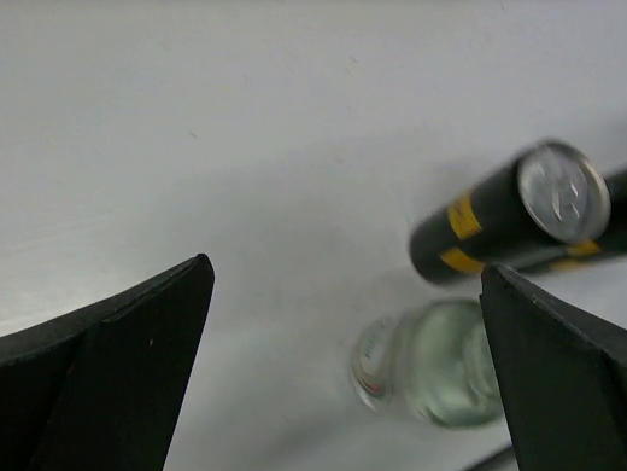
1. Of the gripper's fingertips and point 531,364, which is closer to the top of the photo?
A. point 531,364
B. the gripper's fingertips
B
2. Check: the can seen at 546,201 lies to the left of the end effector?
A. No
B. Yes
A
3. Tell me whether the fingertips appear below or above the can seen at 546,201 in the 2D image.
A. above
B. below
B
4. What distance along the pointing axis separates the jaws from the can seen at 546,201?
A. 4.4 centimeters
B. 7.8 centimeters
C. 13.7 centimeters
B
